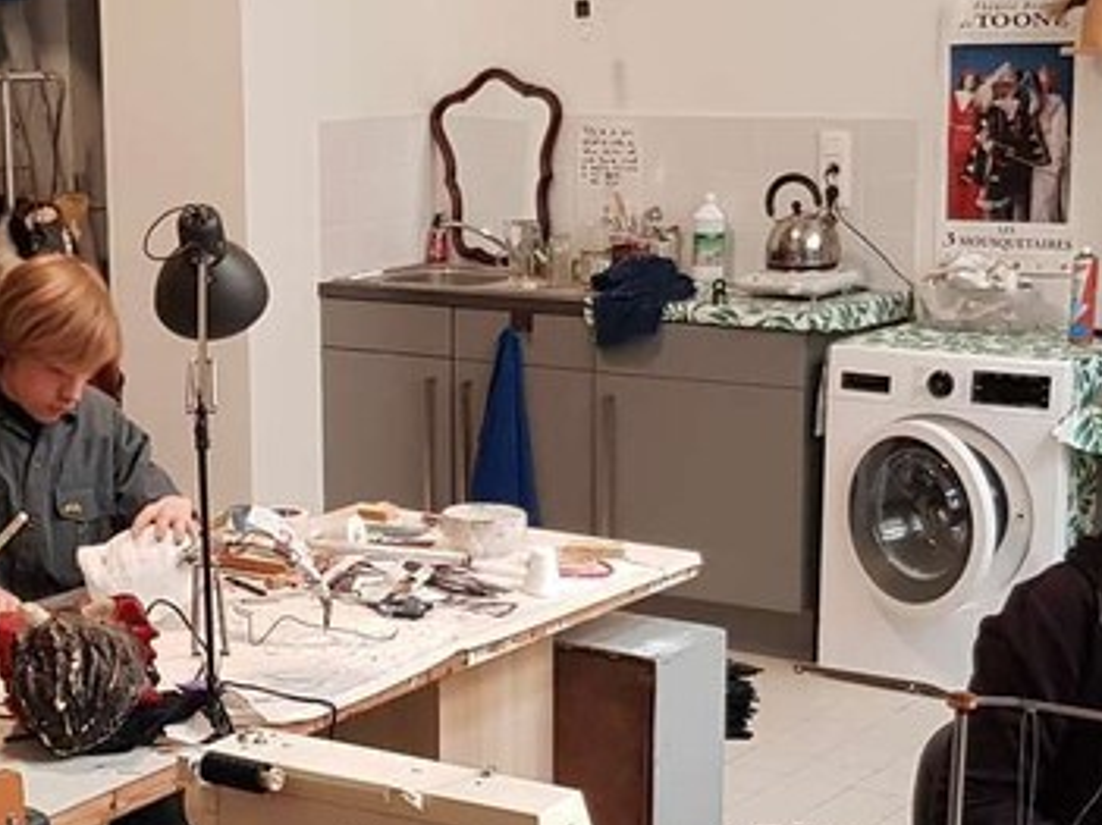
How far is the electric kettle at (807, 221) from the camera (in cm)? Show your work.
Edges: (800, 172), (800, 272)
True size ≈ 26.0 cm
Size in pixels = 272 - 172 = 100 px
Focal length ≈ 2420 px
Distance from the camera = focal length × true size / size in pixels = 2420 × 26.0 / 100 = 629.2 cm
